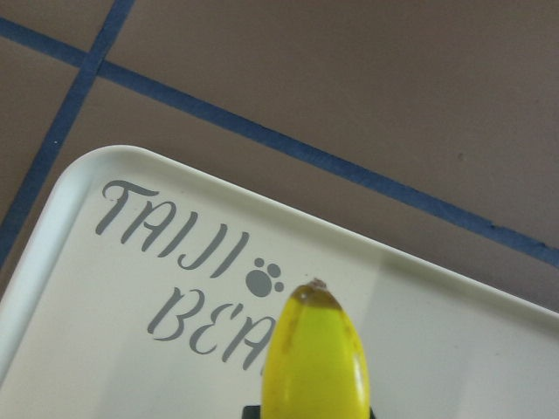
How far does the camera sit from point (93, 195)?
0.208m

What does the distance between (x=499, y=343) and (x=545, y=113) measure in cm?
13.3

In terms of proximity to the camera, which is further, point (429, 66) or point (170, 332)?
point (429, 66)

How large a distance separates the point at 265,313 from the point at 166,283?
2.06 inches

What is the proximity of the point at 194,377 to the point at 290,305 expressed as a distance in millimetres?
91

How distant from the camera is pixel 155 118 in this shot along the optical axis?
218 millimetres

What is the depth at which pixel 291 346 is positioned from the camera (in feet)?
0.423

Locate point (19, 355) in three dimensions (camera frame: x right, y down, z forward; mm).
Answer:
(-126, 70, 196)

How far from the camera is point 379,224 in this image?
219 mm

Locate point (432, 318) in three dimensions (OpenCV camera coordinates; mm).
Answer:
(80, 56, 212)

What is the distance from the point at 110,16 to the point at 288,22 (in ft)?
0.324

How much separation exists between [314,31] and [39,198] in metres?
0.174

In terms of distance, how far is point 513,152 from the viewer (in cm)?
22.9

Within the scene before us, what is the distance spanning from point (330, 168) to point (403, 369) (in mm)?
111

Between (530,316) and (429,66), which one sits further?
(429,66)

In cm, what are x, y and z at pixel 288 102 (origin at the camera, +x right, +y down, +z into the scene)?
(0.5, -6.0, 22.4)

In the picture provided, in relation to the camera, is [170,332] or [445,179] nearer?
[170,332]

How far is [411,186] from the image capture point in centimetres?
22.3

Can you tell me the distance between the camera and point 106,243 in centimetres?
20.6

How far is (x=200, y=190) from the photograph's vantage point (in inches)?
8.29

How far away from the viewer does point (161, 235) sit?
0.683 feet
